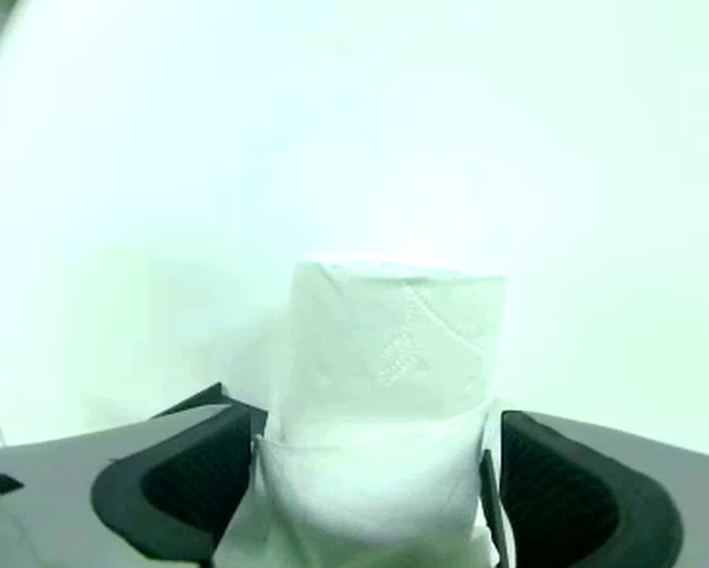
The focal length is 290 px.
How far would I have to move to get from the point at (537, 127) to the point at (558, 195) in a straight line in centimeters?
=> Just about 3.8 cm.
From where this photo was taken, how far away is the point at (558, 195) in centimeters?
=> Looks like 12.6 cm.
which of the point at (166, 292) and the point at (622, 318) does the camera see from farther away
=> The point at (166, 292) is further.
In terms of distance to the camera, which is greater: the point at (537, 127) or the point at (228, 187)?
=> The point at (228, 187) is further.
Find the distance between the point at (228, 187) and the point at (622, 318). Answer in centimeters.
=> Approximately 24.5 cm.
